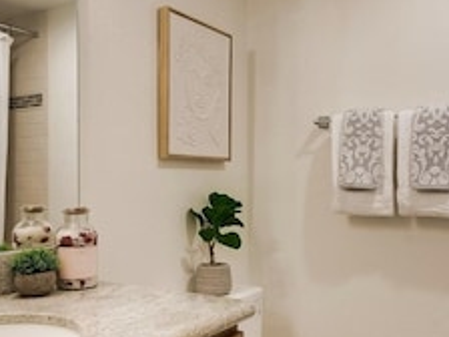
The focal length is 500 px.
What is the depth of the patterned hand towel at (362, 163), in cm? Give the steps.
Opposite edges: (362, 109), (362, 217)
Real size: about 40.4 cm
Apparent size = 217 - 109 = 108 px
Distance = focal length * real size / apparent size = 500 * 40.4 / 108 = 187.0 cm
